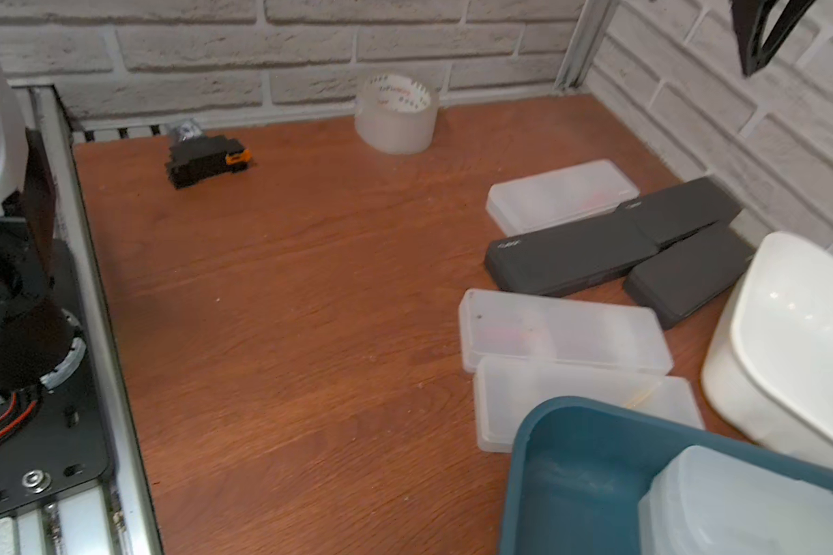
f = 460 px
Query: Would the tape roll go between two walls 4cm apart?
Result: No.
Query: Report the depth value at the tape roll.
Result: Its depth is about 52.8cm.
